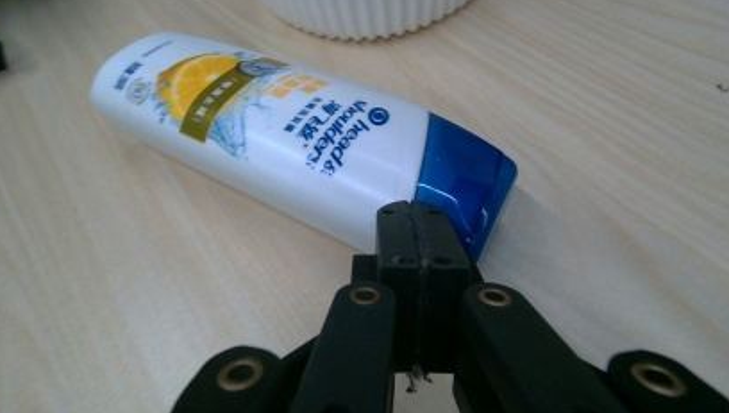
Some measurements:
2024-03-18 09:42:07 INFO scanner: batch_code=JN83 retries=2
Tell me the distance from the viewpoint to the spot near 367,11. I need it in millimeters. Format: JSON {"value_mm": 180}
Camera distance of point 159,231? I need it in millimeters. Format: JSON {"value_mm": 158}
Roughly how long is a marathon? A marathon is about 42.2 kilometres long.
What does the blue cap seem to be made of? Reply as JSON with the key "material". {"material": "plastic"}
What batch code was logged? The logged batch code was JN83.
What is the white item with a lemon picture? A shampoo bottle
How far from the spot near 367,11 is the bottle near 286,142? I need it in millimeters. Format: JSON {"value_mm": 91}
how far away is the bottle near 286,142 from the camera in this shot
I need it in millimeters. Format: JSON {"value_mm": 128}
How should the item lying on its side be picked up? Grip gently across its narrow sides
